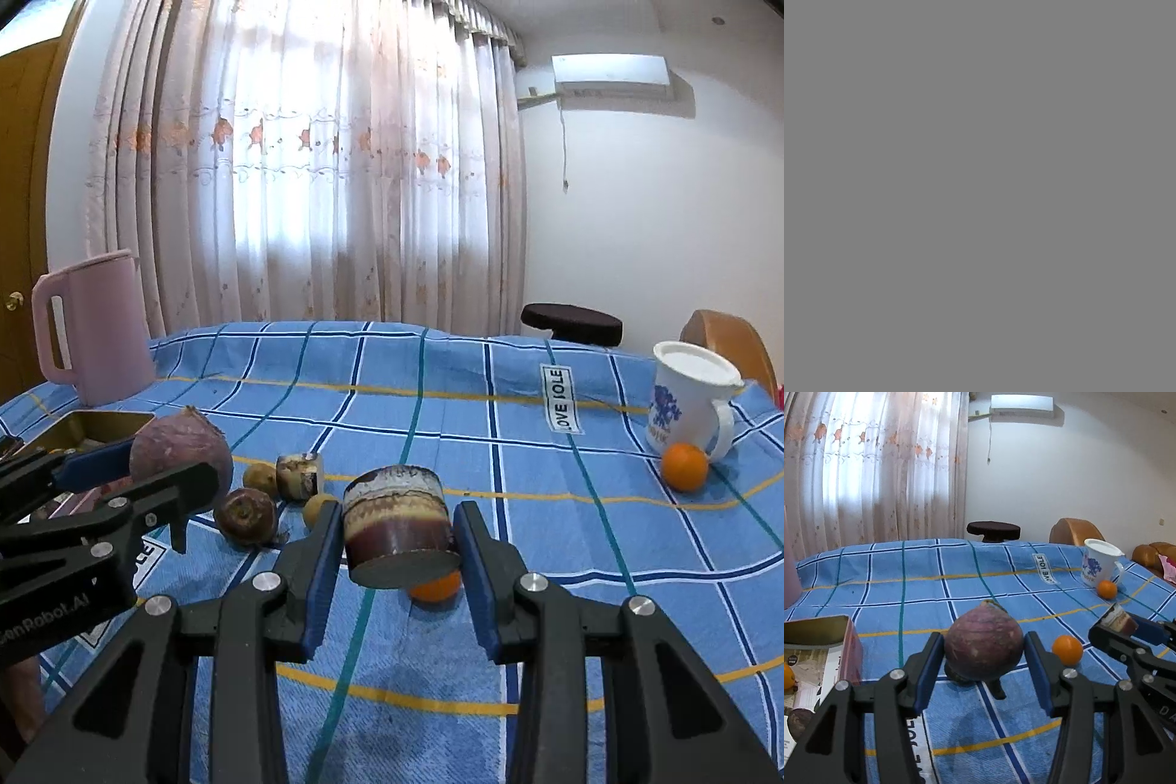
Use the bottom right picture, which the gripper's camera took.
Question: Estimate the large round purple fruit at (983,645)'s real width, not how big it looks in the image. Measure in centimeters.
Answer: Roughly 5 cm.

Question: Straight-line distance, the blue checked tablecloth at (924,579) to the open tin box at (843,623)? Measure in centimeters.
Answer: approx 21 cm

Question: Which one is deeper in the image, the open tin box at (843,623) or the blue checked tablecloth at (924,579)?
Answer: The blue checked tablecloth is farther.

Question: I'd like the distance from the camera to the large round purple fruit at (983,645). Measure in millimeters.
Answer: About 100 mm from the camera.

